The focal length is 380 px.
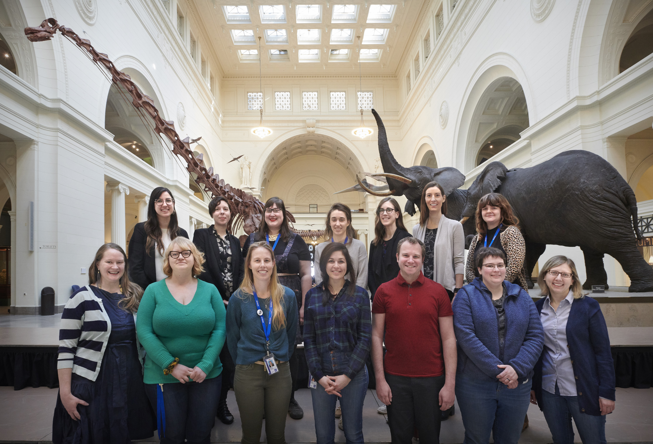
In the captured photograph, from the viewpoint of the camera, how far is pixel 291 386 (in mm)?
2996

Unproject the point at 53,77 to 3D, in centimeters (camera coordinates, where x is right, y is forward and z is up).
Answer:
(-665, 918, 351)

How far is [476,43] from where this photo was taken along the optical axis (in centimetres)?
1452

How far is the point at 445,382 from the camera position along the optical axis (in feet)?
8.29

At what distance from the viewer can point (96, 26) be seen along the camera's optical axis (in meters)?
11.1

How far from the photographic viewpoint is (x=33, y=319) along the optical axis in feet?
25.4

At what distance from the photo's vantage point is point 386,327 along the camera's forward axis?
2670 mm

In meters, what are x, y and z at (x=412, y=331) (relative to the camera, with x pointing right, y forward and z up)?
(0.58, 2.56, -0.74)

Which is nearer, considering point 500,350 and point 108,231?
point 500,350

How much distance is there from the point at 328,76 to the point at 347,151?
5287mm

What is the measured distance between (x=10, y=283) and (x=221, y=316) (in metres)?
16.8

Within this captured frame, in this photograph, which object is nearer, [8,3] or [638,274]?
[638,274]

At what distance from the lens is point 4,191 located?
1336cm

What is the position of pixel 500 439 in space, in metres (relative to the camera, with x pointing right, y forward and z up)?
(1.17, 2.53, -1.46)

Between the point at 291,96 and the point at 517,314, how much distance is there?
2553cm

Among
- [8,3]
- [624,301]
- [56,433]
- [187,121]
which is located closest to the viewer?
[56,433]

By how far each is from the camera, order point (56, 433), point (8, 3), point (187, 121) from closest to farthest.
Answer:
point (56, 433), point (8, 3), point (187, 121)

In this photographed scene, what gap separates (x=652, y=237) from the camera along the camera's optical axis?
1070cm

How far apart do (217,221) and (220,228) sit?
0.08m

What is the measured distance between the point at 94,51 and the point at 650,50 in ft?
51.7

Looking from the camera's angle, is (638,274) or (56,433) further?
(638,274)

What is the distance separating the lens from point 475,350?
2477mm

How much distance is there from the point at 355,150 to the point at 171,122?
19560 mm
